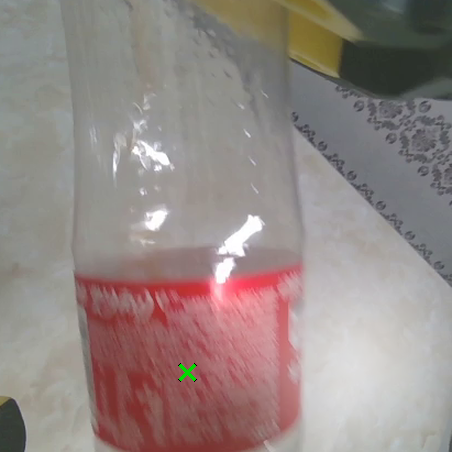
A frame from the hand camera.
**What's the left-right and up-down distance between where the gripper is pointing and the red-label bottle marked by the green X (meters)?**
Left: 0.011 meters / up: 0.008 meters.

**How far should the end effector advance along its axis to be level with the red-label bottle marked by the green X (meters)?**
0.007 meters.

